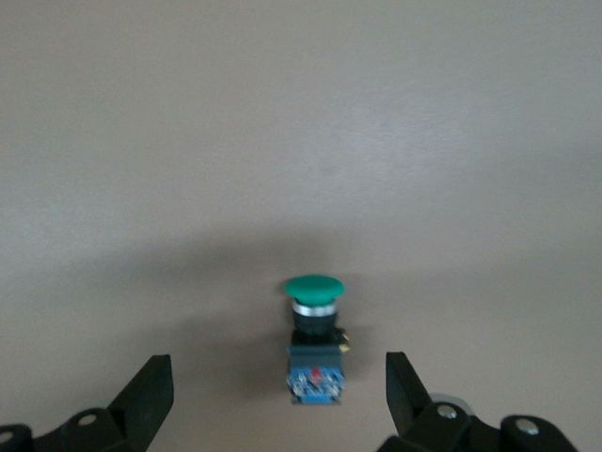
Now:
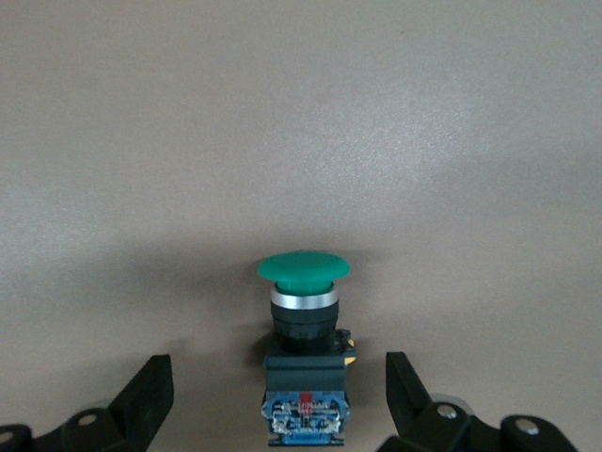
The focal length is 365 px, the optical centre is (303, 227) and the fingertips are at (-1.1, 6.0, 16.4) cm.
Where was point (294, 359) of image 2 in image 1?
[308, 348]
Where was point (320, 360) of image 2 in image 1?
[325, 349]
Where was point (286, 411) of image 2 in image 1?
[303, 381]
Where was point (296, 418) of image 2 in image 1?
[310, 386]
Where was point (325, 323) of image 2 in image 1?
[329, 325]
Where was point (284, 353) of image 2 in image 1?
[301, 344]
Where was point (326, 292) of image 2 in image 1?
[329, 304]
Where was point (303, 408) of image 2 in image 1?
[314, 379]
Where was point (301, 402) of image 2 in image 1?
[313, 375]
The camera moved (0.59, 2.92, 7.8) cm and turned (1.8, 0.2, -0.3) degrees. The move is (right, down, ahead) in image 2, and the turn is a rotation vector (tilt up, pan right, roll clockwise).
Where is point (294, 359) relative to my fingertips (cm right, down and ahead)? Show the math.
Match in image 1: (308, 348)
Lens distortion: small
Corrected for the turn = (308, 348) rotated by (-1.8, -0.2, 0.3) degrees = (306, 361)
Parallax in x = 306 − 294 = 12 px
Pixels from centre = 306 − 303 = 3 px
Depth = (focal length × move right − pixels from centre × move ahead) / parallax = (365 × 0.59 − 3 × 7.8) / 12 = (215.35 − 23.4) / 12 = 191.95 / 12 = 16.0 cm
Right of the camera = (x − centre x) × depth / focal length = (294 − 303) × 16.0 / 365 = -0.4 cm
Down from the camera = (y − centre y) × depth / focal length = (359 − 227) × 16.0 / 365 = 5.8 cm
Offset = (right, down, depth) − fingertips = (-0.4, 5.8, 16.0) − (-1.1, 6.0, 16.4) = (0.7, -0.2, -0.4) cm
Between the fingers? yes
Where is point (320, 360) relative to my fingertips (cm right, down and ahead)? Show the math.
Match in image 1: (325, 349)
Lens distortion: small
Corrected for the turn = (325, 349) rotated by (-1.8, -0.2, 0.3) degrees = (323, 362)
Parallax in x = 323 − 320 = 3 px, too small to triangulate
Depth by eye ≈ 15.1 cm
Right of the camera = (x − centre x) × depth / focal length = (320 − 303) × 15.1 / 365 = 0.7 cm
Down from the camera = (y − centre y) × depth / focal length = (360 − 227) × 15.1 / 365 = 5.5 cm
Offset = (right, down, depth) − fingertips = (0.7, 5.5, 15.1) − (-1.1, 6.0, 16.4) = (1.8, -0.5, -1.3) cm
Between the fingers? yes
